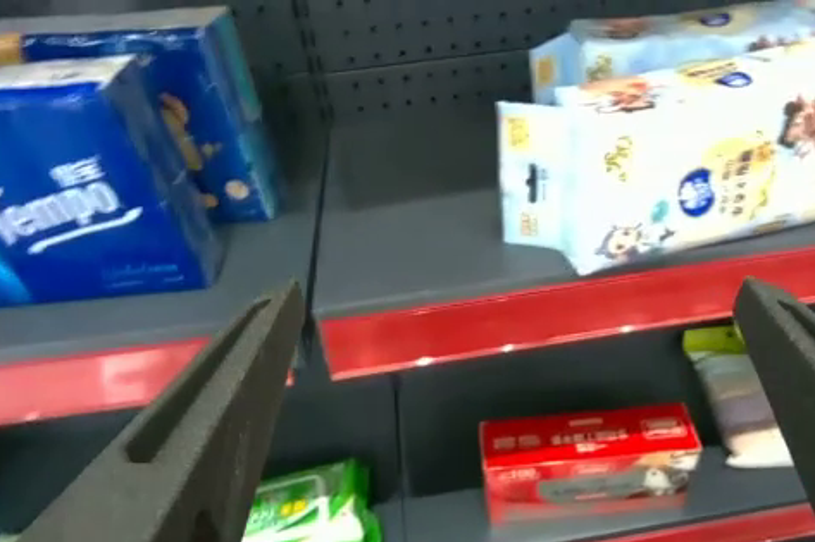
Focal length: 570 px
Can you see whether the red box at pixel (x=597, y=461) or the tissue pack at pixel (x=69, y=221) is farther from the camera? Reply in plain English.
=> Farther: the red box
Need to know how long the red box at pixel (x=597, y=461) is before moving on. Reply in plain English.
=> Around 9.0 in long.
